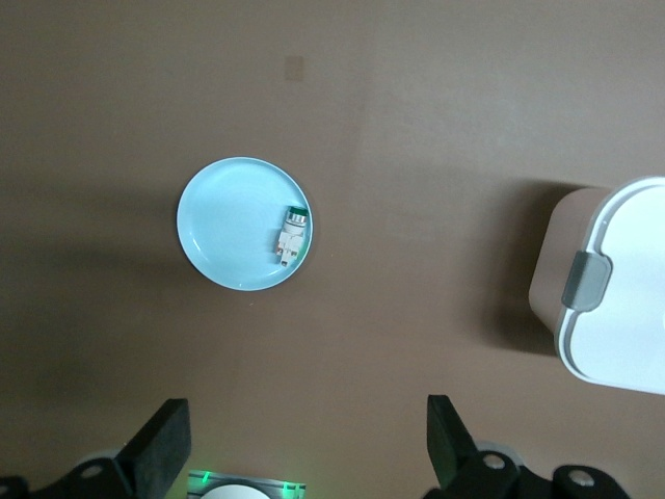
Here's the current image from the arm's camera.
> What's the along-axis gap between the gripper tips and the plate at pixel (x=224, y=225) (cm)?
40.6 cm
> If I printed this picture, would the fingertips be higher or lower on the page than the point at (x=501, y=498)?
Higher
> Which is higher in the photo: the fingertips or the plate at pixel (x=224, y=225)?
The plate at pixel (x=224, y=225)
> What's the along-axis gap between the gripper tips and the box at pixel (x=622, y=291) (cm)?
26.9 cm
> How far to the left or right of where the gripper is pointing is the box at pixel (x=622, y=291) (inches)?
Right 12.6 in
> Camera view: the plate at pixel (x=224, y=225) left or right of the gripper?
Left
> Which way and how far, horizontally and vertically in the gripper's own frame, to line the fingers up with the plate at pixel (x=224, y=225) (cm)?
Left 14.6 cm, then up 6.7 cm
